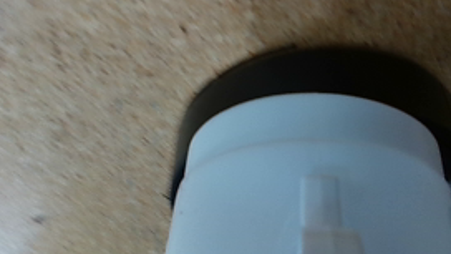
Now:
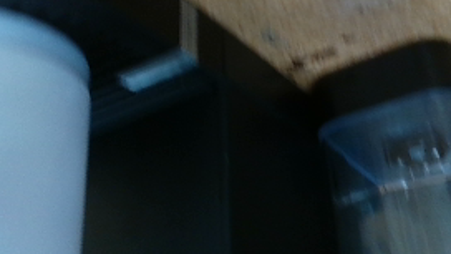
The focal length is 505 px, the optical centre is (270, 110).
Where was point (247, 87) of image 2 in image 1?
out of view
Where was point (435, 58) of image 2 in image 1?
out of view
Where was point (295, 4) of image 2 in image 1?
out of view
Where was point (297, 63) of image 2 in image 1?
out of view
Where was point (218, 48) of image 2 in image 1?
out of view
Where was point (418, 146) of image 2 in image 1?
out of view
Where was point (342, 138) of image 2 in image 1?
out of view
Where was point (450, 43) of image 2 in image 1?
out of view
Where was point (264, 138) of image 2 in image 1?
out of view
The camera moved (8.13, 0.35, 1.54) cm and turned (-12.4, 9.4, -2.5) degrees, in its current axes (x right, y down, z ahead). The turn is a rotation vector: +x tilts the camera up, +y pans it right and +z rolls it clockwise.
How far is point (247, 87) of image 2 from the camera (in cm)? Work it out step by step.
In image 1: out of view, so can't triangulate
Depth ~ 22.0 cm
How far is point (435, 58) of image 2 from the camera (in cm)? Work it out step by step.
In image 1: out of view, so can't triangulate
Depth ~ 23.7 cm
